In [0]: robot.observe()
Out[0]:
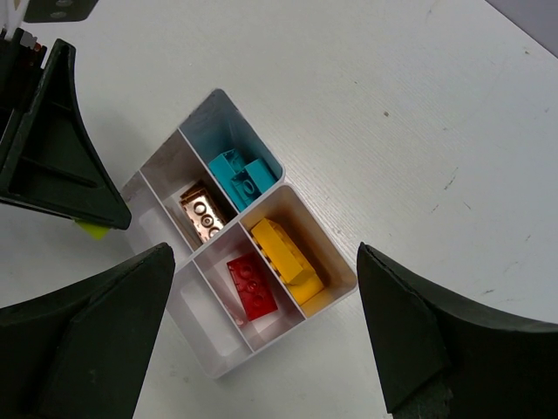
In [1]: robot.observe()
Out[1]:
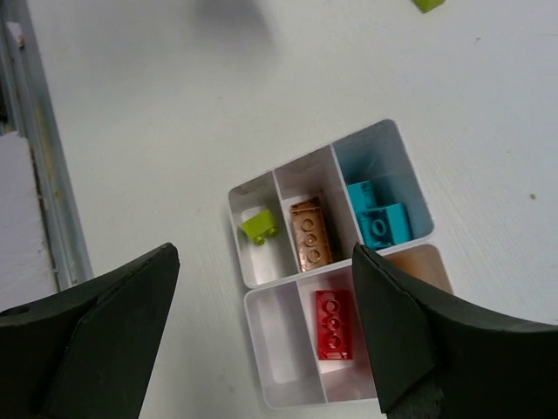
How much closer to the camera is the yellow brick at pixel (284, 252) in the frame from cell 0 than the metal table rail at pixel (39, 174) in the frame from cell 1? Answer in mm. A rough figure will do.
109mm
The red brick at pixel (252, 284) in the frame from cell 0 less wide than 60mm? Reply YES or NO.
YES
